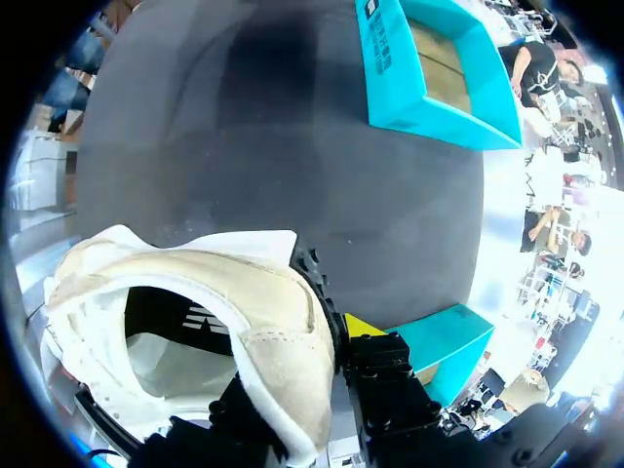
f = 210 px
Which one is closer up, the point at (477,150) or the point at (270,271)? point at (270,271)
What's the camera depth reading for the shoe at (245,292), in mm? 69
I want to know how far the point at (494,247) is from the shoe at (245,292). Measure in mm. 672
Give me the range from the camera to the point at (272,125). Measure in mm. 268
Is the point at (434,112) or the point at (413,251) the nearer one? point at (434,112)
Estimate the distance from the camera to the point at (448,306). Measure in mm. 457
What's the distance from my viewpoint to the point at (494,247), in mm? 468
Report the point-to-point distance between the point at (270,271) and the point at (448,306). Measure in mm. 534
